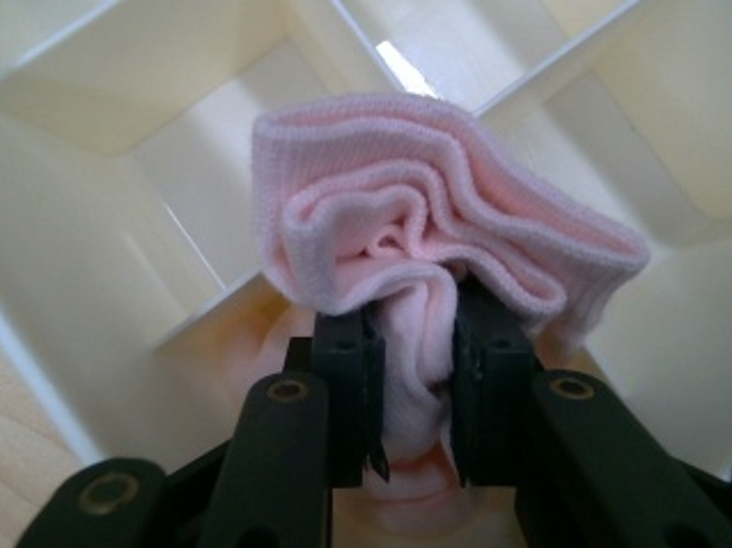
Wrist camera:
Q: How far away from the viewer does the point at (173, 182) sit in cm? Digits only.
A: 13.7
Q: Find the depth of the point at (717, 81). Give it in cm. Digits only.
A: 10.8
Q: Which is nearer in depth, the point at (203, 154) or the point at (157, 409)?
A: point at (157, 409)
